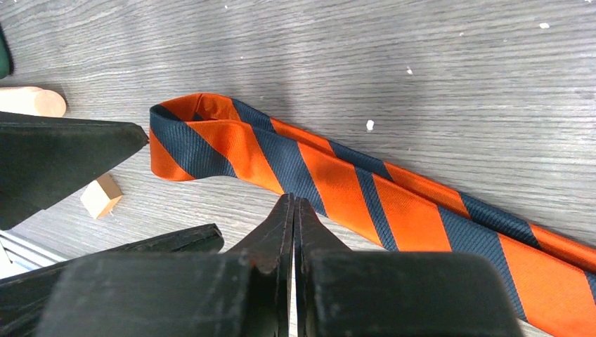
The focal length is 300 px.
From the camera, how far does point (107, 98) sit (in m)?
0.234

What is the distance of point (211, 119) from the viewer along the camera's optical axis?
0.176m

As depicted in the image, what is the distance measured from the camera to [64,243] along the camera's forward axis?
39.4 centimetres

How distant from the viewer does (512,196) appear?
12.6 cm

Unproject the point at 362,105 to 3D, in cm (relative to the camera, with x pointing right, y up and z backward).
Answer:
(2.9, 3.0, -14.2)

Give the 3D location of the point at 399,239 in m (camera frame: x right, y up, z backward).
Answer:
(0.048, -0.033, -0.146)

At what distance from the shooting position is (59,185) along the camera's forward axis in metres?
0.144

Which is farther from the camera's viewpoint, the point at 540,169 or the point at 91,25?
the point at 91,25

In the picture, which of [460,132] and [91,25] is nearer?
[460,132]

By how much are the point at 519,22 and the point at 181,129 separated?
14.3 cm

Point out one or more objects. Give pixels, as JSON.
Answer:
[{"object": "striped tie", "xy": [337, 182]}]

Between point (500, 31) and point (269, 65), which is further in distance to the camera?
point (269, 65)

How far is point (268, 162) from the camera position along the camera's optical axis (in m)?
0.161

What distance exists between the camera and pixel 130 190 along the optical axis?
0.268 meters

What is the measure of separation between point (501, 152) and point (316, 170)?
0.262ft

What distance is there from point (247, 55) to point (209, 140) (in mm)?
50

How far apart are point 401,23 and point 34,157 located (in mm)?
165

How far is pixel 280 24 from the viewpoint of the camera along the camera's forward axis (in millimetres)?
146
